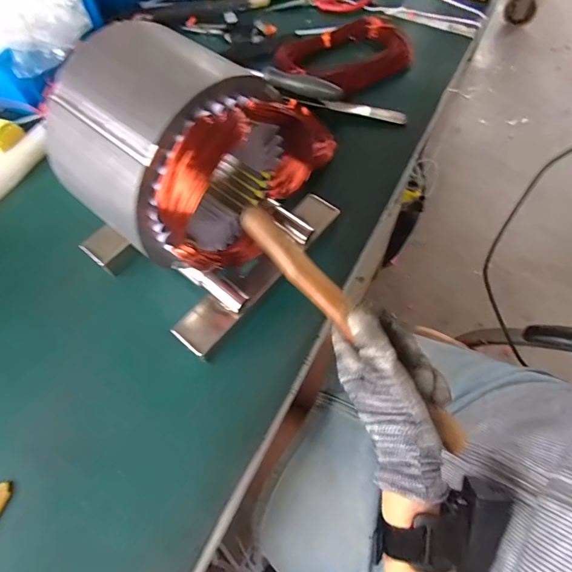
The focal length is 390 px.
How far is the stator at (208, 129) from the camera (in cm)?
30.0
